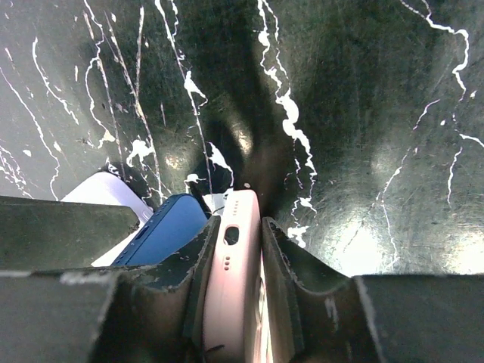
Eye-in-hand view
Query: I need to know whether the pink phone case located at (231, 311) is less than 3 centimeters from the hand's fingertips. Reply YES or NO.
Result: NO
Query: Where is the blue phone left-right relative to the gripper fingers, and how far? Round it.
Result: 3 centimeters left, more or less.
